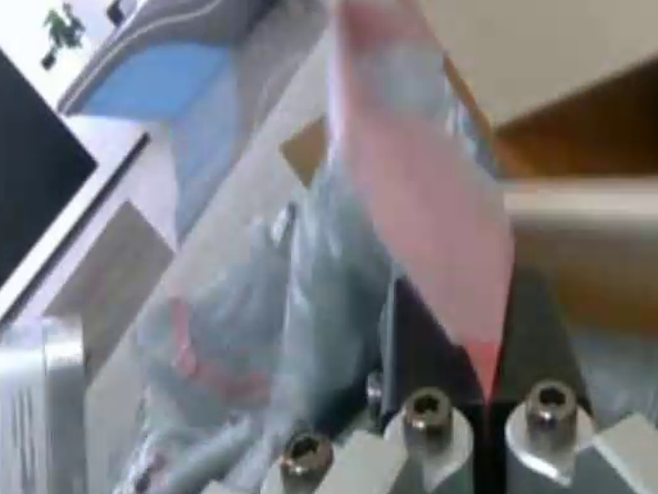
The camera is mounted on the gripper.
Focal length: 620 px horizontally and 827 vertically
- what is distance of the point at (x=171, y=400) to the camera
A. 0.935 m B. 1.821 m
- A.
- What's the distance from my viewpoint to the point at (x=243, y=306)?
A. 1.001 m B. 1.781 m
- A.
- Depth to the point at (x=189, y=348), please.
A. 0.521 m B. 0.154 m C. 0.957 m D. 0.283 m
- C.
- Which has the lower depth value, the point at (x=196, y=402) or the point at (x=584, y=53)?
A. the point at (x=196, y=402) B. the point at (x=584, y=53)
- B.
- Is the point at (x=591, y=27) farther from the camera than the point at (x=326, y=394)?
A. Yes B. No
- B.
